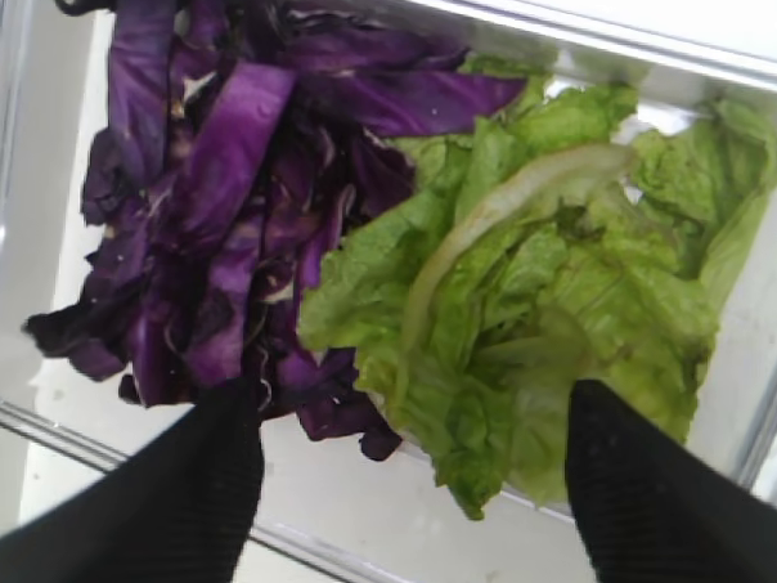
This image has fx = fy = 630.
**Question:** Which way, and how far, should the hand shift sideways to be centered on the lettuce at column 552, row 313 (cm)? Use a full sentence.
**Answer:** Seen from the wrist camera, the lettuce at column 552, row 313 is offset from the fingertips by 3.6 centimetres right.

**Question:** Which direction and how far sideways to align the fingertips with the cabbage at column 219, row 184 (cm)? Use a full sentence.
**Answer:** I need to move sideways to line up with the cabbage at column 219, row 184, and the move is 5.3 centimetres left.

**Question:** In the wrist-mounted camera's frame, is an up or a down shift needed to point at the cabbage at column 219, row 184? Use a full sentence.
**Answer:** In my own camera frame, to point at the cabbage at column 219, row 184 I have to go up.

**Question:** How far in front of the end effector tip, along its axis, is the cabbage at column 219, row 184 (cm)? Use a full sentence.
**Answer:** For the fingertips to be even with the cabbage at column 219, row 184, the arm must advance 7.0 centimetres.

